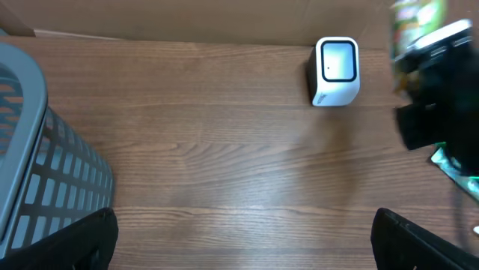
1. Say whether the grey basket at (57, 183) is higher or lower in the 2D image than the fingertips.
higher
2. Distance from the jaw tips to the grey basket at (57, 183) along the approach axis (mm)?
about 139 millimetres
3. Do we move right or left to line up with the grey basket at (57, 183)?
left
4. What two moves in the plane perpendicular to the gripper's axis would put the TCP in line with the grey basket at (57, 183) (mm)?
198 millimetres to the left, 88 millimetres down
